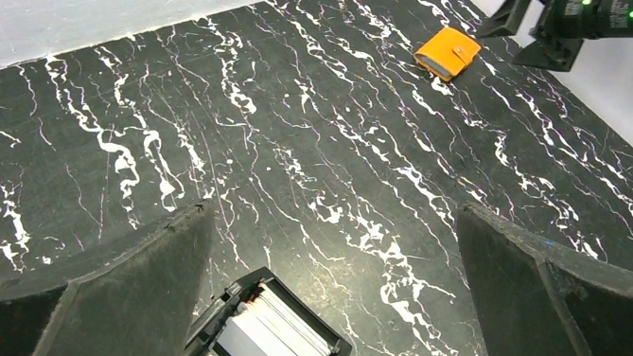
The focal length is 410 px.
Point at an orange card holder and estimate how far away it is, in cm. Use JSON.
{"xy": [444, 56], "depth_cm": 67.9}
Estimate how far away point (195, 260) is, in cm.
13.3
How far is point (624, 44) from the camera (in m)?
0.668
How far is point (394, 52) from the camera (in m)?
0.691
